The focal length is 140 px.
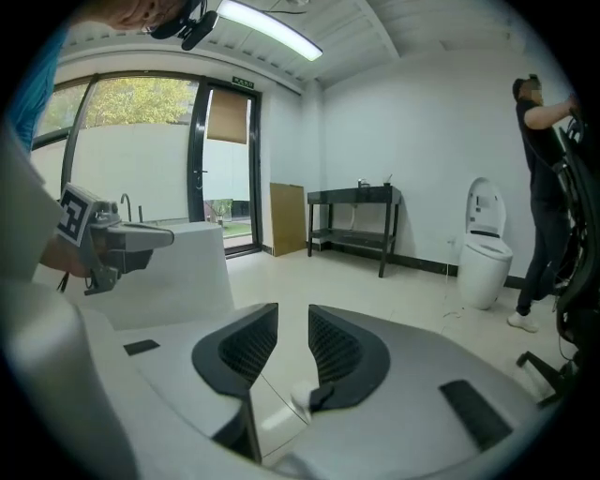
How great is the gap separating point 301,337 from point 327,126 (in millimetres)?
2605

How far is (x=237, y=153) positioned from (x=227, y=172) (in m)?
0.339

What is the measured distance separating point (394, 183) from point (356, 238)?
32.37 inches

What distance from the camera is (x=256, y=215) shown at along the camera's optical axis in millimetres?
2109

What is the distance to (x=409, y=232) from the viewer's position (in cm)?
138.0

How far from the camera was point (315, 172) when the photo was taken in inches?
79.11

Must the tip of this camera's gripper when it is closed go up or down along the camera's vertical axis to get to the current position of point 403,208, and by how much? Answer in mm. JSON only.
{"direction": "up", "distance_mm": 359}

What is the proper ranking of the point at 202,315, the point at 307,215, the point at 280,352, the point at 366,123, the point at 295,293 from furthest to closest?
the point at 307,215, the point at 366,123, the point at 295,293, the point at 202,315, the point at 280,352

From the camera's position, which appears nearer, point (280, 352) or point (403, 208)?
point (280, 352)

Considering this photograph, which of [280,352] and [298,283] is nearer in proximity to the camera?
[280,352]

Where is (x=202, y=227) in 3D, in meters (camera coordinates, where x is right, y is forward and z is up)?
(-0.537, 0.708, 0.045)

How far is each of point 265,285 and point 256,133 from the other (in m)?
2.148

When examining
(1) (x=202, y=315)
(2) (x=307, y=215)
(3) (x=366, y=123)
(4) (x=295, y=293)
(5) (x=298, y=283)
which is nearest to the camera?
(1) (x=202, y=315)

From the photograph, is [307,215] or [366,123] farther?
[307,215]

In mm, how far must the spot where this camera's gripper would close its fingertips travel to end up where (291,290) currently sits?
1108

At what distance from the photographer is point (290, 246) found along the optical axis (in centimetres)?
212.2

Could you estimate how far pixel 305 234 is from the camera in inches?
91.21

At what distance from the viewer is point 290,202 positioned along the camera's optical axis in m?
2.053

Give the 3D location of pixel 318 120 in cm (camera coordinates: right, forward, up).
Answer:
(30.4, 182.1, 177.1)

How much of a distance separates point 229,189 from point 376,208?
1950 mm

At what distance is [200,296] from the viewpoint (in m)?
0.662

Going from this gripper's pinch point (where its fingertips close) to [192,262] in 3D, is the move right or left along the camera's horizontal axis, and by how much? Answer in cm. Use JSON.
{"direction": "left", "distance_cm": 53.4}

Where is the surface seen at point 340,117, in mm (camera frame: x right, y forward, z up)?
(624, 1692, 1741)

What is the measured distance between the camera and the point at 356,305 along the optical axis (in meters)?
0.904

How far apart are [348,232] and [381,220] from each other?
1.415 feet

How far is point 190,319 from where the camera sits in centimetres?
62.2

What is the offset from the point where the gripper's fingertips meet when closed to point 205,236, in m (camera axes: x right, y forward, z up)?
(-0.467, 0.542, 0.046)
